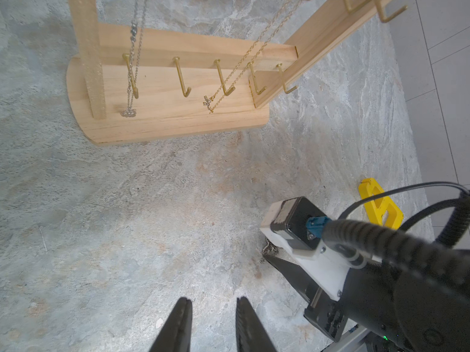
Query: How far above or below the gripper's pointing line is the wooden stand near x=171, y=115 in the wrist camera image? Answer in a sentence.
Result: Nudge it 52 mm up.
Query: Could you work out how far sideways the hand needs to shift to line up with the wooden stand near x=171, y=115? Tell me briefly.
Result: Maybe 51 mm left.
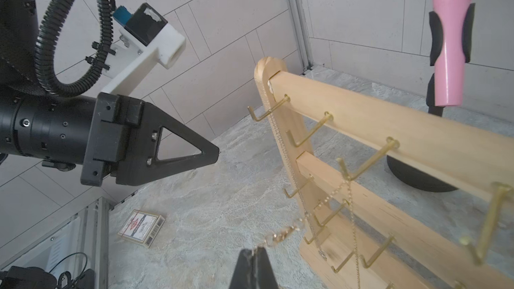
Query: How far above or below the gripper's pointing line is the wooden stand near x=474, y=159 in the wrist camera image? Answer in a sentence.
Result: Nudge it 38 mm up.
Query: Could you work out how far sideways the hand needs to shift to line up with the hook near x=504, y=192? Tell me briefly.
Result: Maybe 91 mm right.
